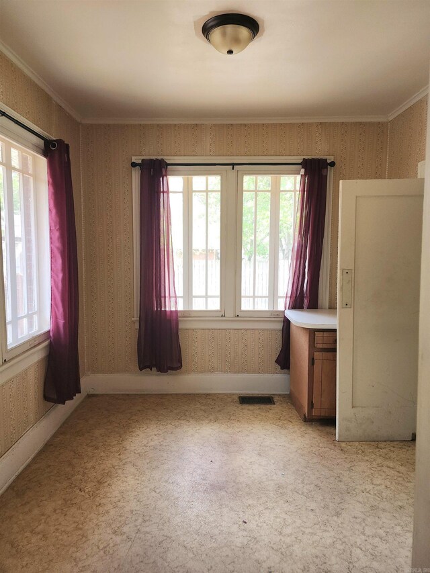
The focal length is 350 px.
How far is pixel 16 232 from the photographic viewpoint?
2383mm

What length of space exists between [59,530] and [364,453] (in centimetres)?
201

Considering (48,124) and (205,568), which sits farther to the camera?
(48,124)

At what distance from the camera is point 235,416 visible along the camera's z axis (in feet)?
10.0

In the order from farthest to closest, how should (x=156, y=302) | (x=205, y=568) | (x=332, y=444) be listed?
(x=156, y=302), (x=332, y=444), (x=205, y=568)

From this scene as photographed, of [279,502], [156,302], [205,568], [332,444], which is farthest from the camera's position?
[156,302]

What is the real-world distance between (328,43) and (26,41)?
1785 mm

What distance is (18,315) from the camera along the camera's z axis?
242 cm

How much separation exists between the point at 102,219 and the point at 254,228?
4.91 ft

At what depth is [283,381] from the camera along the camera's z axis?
3.55m

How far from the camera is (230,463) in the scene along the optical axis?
7.75 ft

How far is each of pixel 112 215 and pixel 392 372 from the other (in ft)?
9.25

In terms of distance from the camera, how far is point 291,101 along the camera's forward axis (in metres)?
2.93

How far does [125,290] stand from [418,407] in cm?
282

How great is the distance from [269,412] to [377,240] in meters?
1.73

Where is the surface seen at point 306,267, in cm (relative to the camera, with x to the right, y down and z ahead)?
(87, -19, 332)

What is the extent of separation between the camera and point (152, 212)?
10.7 feet

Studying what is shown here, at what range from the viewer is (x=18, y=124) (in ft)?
7.41

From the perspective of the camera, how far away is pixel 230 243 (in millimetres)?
3414

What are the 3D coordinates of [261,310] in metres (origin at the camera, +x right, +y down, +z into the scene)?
(0.47, 0.24, 3.49)

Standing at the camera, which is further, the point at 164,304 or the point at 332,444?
the point at 164,304

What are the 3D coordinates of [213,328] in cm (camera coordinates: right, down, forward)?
(-2, 42, 352)
